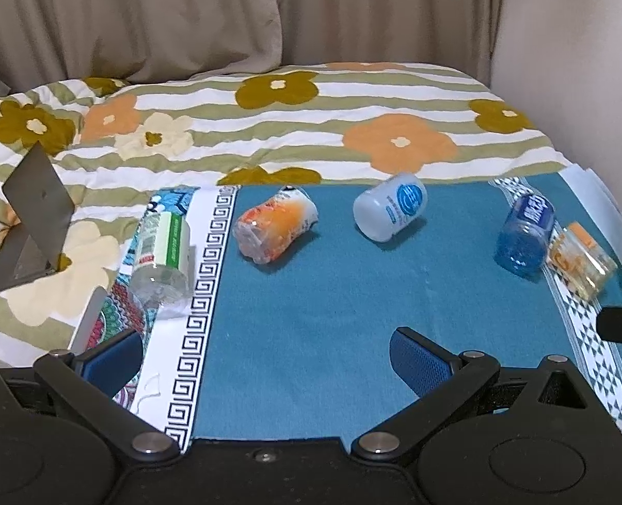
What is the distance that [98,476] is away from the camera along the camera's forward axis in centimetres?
4.6

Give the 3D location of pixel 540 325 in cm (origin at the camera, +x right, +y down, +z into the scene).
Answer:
(25.7, 8.0, 36.8)

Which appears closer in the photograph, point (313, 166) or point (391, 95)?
point (313, 166)

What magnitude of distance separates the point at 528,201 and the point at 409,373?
386mm

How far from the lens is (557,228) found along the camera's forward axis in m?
0.467

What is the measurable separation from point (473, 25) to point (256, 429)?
167.8cm

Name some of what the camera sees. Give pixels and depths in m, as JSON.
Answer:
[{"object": "green label", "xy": [164, 253], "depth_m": 0.374}, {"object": "grey stand", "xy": [31, 222], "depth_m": 0.608}, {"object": "flowered quilt", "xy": [274, 129], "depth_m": 1.007}]

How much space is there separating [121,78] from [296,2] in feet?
2.732

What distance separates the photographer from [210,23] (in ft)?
4.030

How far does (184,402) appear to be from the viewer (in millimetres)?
325

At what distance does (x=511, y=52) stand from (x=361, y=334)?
1.393 m

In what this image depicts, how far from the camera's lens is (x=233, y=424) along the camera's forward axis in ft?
1.021

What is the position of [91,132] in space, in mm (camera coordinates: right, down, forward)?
(-726, -404, 1095)

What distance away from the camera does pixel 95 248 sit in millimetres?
724

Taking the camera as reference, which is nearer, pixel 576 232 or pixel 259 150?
pixel 576 232

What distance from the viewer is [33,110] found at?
3.361 feet

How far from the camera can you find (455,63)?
1.462 metres

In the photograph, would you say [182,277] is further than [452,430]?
Yes
